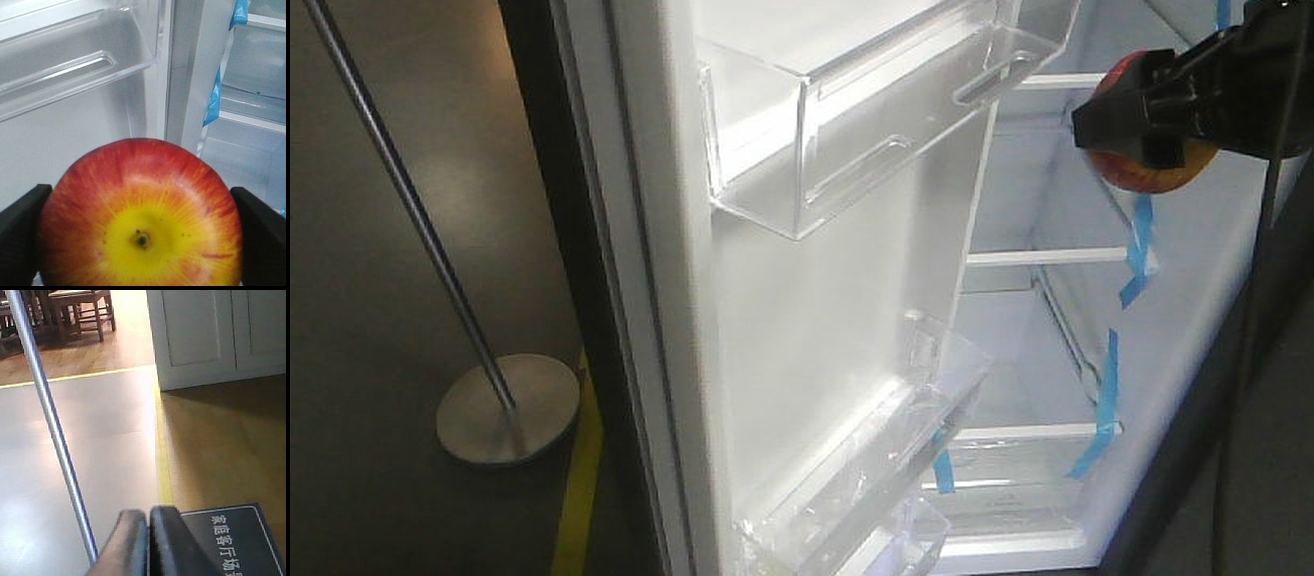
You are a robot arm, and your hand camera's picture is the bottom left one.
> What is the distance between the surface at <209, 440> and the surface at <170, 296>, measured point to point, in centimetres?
Somewhere around 92.7 centimetres.
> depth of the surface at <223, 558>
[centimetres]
It's about 153.0 centimetres away.
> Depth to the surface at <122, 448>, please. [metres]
It's 2.394 metres away.
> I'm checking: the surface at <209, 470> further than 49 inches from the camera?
yep
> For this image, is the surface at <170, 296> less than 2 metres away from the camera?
nope
